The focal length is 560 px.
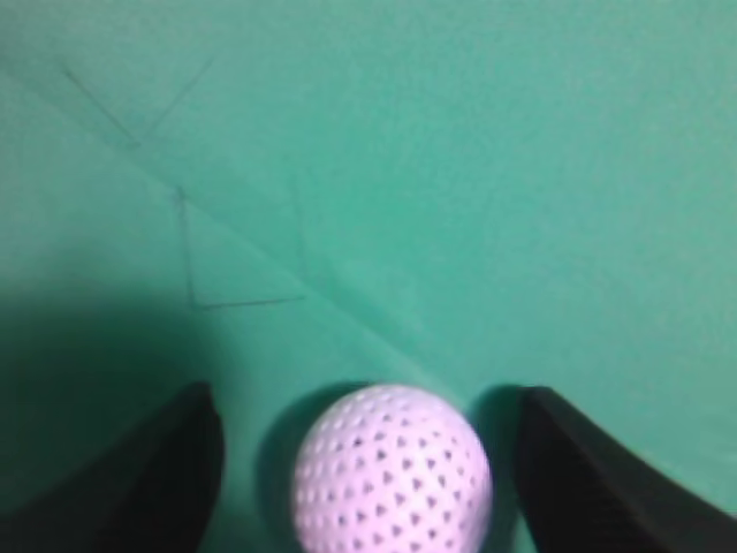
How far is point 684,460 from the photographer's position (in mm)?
127

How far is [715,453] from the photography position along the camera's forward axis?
0.127 metres

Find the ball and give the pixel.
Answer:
(390, 472)
